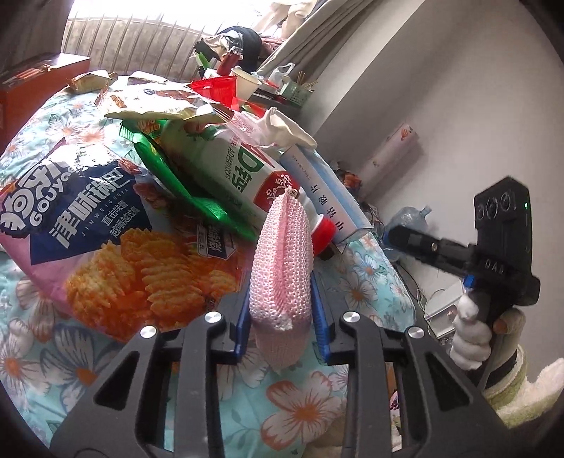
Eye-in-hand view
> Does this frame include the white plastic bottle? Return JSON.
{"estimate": true}
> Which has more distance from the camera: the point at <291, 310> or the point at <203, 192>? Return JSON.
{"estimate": "point at <203, 192>"}
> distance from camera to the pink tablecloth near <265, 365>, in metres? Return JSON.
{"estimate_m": null}
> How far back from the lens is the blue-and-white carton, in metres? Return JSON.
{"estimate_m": 0.222}
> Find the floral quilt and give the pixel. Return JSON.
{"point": [300, 404]}
